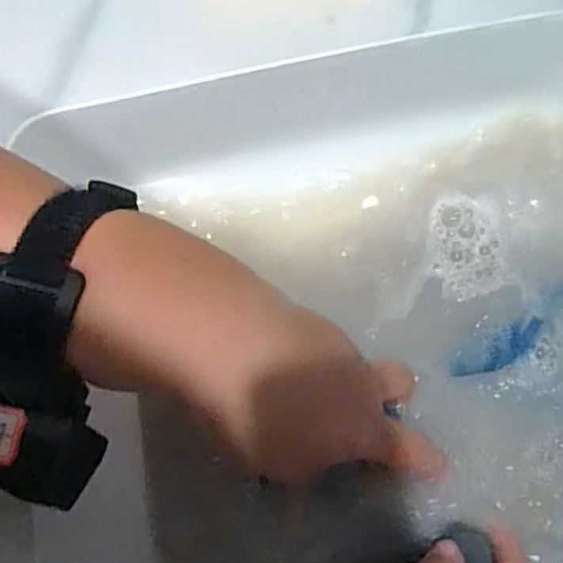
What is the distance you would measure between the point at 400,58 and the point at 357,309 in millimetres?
144

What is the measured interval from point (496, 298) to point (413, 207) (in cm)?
7.3

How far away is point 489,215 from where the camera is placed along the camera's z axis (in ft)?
1.179

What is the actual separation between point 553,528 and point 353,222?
194 millimetres

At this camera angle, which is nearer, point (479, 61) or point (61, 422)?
point (61, 422)

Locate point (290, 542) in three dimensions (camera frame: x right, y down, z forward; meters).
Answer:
(0.005, 0.130, 0.317)

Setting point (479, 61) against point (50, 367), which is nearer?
point (50, 367)

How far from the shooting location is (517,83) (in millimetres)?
354

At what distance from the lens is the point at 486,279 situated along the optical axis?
35.2 cm

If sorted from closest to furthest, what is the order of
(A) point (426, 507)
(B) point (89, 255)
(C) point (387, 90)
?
(B) point (89, 255) < (A) point (426, 507) < (C) point (387, 90)

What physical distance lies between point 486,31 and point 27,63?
25.0 cm

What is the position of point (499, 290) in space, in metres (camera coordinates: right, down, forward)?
(0.127, 0.005, 0.350)

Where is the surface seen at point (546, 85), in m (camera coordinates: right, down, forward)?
(0.159, -0.118, 0.352)

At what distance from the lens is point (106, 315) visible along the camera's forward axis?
0.226m

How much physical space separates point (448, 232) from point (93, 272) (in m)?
0.215

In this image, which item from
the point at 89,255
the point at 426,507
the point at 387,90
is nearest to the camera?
the point at 89,255

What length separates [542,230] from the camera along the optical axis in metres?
0.358

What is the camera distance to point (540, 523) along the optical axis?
30.9 cm

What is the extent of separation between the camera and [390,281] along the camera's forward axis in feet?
1.169

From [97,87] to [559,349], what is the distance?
0.939ft

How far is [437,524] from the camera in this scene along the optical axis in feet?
1.016

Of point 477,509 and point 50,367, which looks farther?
point 477,509

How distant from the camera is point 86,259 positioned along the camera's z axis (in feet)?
0.756
